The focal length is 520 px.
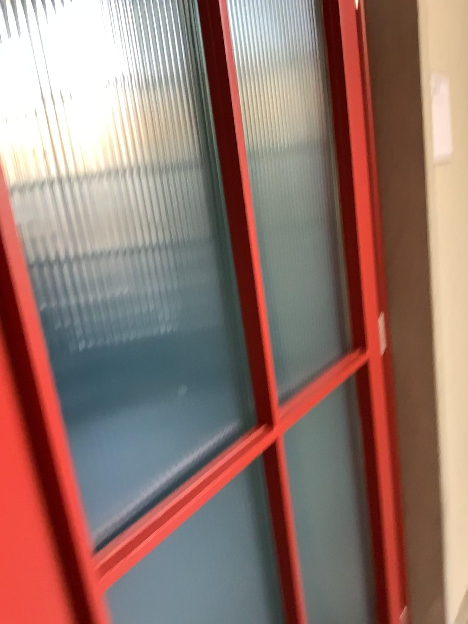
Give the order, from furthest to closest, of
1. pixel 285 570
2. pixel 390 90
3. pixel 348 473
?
pixel 348 473 → pixel 390 90 → pixel 285 570

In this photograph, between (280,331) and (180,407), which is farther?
(280,331)

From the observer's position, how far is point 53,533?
1.84ft

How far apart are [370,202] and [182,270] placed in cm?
65

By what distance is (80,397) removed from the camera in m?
0.62

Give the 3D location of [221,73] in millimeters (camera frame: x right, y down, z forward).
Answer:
(-18, -331, 731)

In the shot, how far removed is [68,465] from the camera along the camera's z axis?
536 millimetres

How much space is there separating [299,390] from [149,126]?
0.56m

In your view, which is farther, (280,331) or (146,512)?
(280,331)

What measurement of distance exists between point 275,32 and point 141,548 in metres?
1.17

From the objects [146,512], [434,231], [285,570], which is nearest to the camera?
[146,512]

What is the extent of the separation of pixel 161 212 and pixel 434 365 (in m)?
0.92

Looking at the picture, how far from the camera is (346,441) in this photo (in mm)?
1294

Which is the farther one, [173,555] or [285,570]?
[285,570]

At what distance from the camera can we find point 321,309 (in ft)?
4.61

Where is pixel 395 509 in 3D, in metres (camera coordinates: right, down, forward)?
(0.44, 0.55, 1.43)

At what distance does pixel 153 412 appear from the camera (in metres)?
0.71

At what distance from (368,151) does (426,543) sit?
1077 millimetres

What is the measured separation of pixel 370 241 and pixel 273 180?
0.33m

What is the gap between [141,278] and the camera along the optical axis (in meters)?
0.70

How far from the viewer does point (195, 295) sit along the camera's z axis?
79 cm

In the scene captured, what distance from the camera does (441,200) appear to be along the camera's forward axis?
152 cm

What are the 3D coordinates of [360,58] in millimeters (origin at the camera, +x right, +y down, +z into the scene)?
(282, -565, 1174)
